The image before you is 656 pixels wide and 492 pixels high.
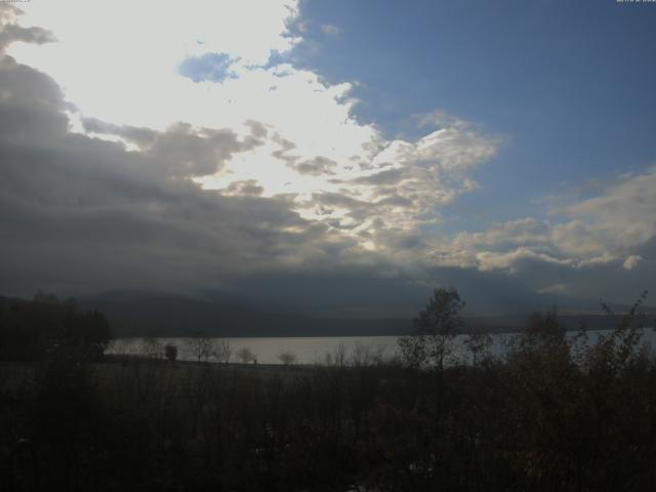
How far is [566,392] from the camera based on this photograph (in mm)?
7375

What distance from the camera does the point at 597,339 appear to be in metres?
8.16

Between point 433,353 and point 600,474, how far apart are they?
3147 cm

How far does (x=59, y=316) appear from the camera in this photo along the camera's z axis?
71.1 meters

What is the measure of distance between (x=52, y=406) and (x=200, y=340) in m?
63.9

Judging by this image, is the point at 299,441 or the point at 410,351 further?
the point at 410,351

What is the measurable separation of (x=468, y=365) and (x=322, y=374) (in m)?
8.43

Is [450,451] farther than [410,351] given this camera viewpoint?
No

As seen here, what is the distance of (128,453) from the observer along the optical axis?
646 inches

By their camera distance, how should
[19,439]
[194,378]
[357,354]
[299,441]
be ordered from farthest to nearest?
[357,354] > [194,378] > [299,441] > [19,439]

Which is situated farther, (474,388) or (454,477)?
(474,388)

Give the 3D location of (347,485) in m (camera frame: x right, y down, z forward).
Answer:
(0.74, 8.82, 21.86)

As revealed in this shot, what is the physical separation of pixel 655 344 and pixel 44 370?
23923mm

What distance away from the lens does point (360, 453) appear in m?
22.6

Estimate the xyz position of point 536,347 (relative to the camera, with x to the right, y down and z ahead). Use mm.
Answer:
(3362, 1644, 9562)

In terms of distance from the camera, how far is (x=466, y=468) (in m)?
8.85

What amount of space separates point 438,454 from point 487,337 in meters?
31.0

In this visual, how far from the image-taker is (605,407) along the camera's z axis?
7371 millimetres

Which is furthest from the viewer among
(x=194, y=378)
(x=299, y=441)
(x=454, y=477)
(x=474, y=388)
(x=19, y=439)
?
(x=194, y=378)

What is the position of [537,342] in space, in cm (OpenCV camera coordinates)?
(388, 179, 1098)

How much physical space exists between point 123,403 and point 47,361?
3.35m

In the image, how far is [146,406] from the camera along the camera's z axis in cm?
2197

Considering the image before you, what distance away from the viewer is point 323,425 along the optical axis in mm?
24672
